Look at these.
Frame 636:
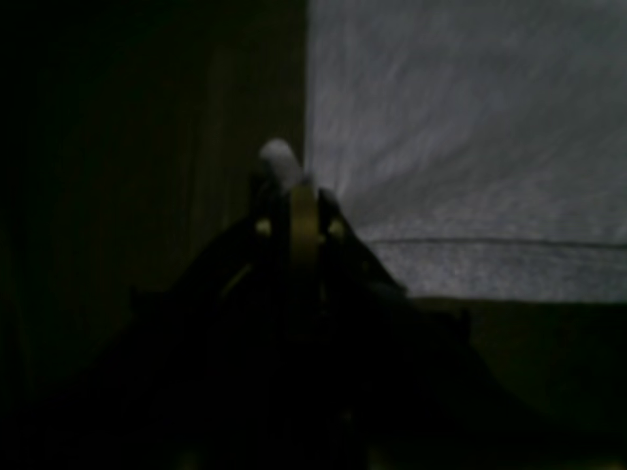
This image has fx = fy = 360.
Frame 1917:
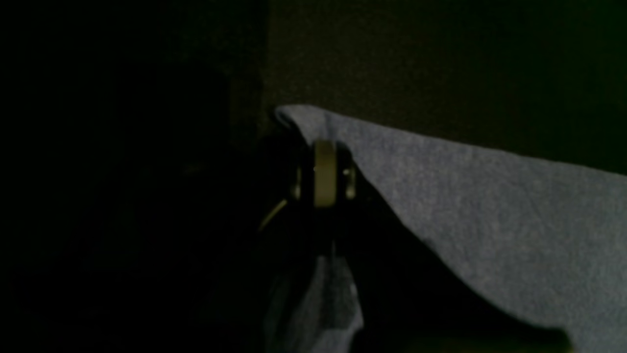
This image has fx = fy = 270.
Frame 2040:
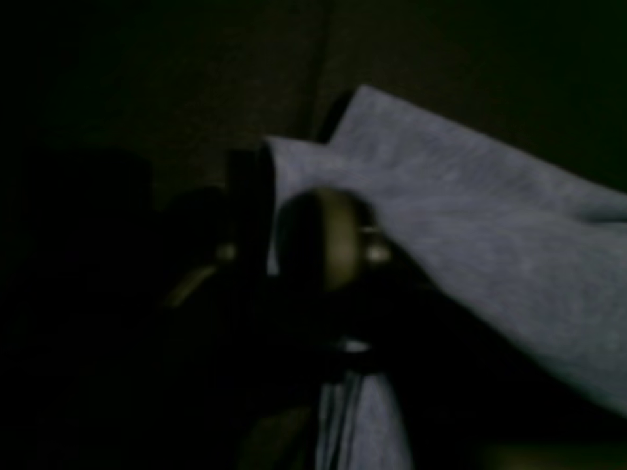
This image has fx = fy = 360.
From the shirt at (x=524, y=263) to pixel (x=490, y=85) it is 81mm.
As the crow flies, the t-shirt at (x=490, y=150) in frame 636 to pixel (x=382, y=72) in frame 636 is 69mm.
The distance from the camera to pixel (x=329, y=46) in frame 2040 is 149mm.
